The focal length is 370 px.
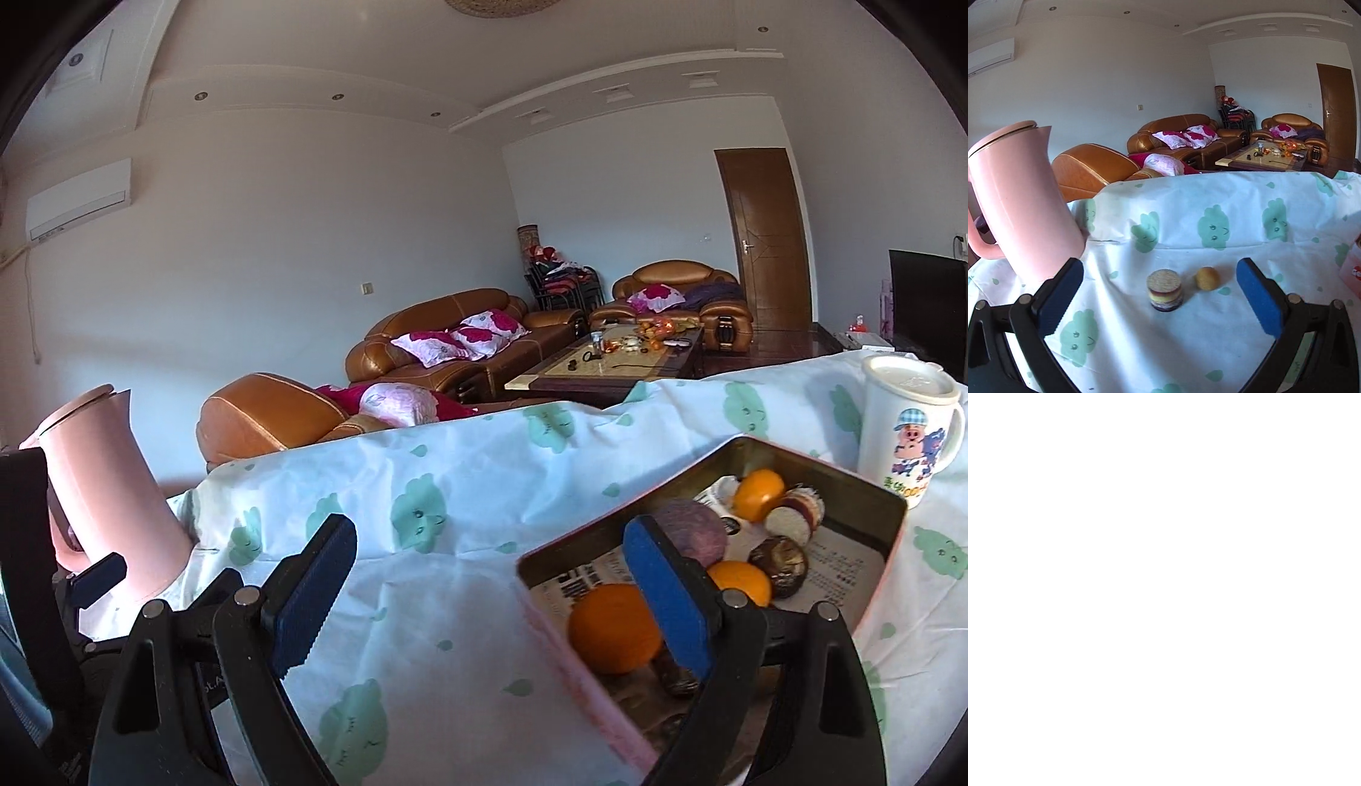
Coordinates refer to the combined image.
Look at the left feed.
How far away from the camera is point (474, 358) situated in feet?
8.24

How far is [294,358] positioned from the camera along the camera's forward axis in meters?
2.26

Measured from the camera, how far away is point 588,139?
3.38 m

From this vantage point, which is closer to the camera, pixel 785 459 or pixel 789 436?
pixel 785 459

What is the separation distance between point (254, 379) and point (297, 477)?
115.0 centimetres

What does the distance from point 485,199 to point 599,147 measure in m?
1.52

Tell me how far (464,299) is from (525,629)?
10.816 feet

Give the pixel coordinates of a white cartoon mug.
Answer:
(908, 430)

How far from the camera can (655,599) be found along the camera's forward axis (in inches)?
3.36

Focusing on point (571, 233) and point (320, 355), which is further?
point (571, 233)

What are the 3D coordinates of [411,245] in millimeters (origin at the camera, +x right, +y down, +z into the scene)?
(-681, -1528, 3027)

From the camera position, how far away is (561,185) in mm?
3816

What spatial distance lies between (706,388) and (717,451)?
8.1cm

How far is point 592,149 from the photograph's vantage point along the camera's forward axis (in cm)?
340.9

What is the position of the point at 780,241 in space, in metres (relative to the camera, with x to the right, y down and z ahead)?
(3.168, -1.899, 2.766)

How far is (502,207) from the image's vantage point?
4006mm

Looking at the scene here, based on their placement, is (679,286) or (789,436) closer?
(789,436)

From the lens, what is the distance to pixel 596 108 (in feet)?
9.68
